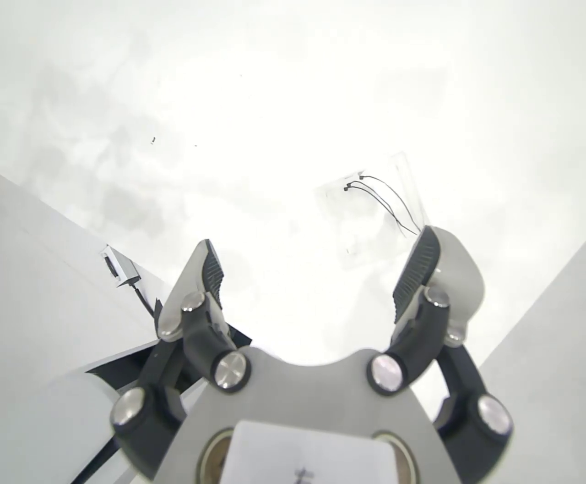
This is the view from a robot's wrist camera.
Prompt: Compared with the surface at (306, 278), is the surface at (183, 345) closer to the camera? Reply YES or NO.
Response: YES

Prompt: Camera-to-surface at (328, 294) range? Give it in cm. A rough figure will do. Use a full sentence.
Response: From the look of it, the surface at (328, 294) is 27 centimeters from the camera.

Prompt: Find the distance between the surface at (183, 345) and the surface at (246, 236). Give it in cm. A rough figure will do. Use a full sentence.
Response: Taking depth into account, the surface at (183, 345) and the surface at (246, 236) are 22 centimeters apart.

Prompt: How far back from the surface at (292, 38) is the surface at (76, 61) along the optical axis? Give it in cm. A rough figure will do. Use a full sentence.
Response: Subtracting the depth of the surface at (292, 38) from that of the surface at (76, 61) gives 9 centimeters.

